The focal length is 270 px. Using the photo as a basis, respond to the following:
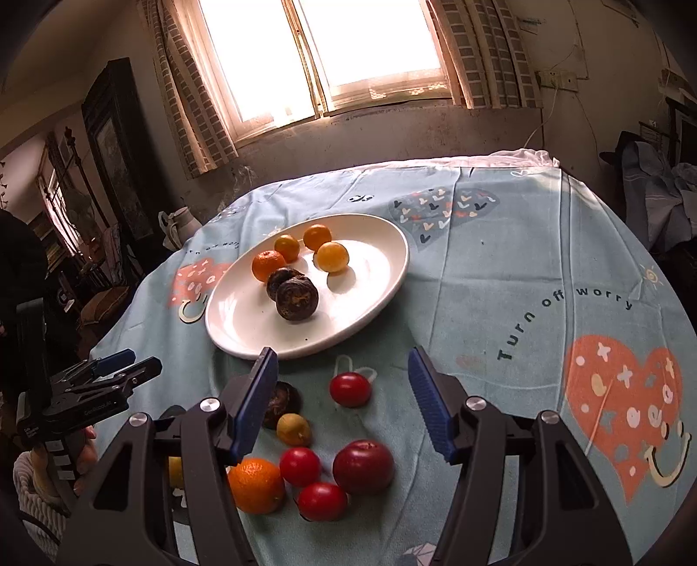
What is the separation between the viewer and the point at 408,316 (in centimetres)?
24.5

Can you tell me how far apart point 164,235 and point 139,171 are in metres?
0.443

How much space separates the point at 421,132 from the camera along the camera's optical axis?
3.066ft

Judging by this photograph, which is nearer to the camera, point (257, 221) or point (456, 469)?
point (456, 469)

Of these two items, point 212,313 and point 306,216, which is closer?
point 212,313

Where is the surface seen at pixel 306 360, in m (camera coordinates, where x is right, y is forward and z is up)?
(-0.037, 0.245, -0.072)

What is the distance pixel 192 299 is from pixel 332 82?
1006mm

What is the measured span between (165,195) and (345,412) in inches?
69.69

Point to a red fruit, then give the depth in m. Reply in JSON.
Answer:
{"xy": [350, 389], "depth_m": 0.189}

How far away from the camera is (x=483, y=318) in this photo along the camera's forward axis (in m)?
0.217

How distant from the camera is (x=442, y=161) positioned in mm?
558

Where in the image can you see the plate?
[370,301]

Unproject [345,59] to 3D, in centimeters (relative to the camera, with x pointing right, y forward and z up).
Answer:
(0.1, 79.9, 90.4)

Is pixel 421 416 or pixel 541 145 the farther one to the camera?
pixel 541 145

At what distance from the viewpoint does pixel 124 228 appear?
1.443 m

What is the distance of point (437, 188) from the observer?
1.284 feet

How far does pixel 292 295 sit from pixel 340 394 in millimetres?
121

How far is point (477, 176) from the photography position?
0.446m

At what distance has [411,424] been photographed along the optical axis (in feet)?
0.561
